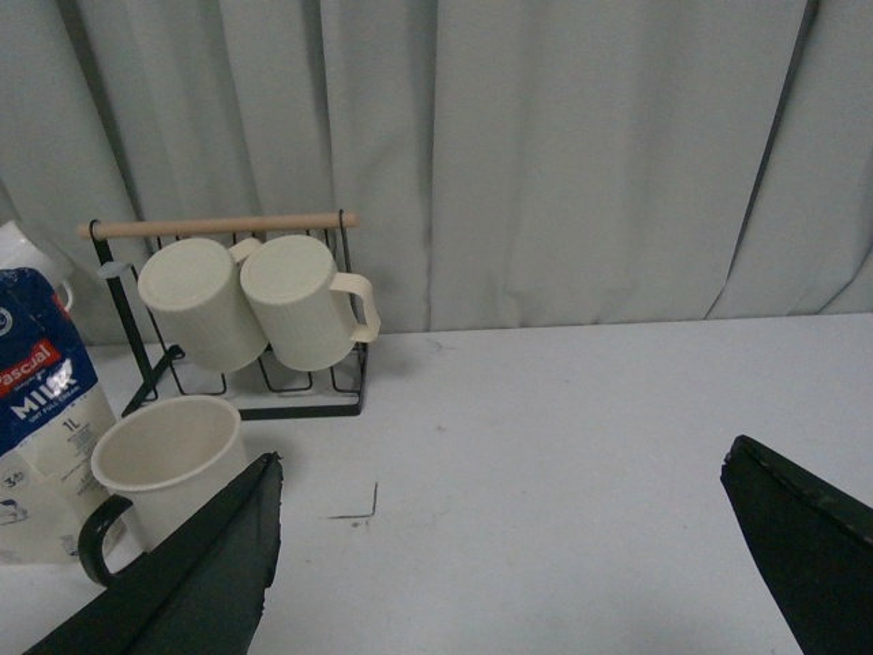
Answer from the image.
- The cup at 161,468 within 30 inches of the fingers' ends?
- yep
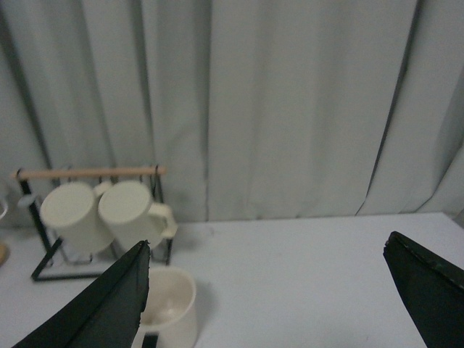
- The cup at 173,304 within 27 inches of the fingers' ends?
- yep
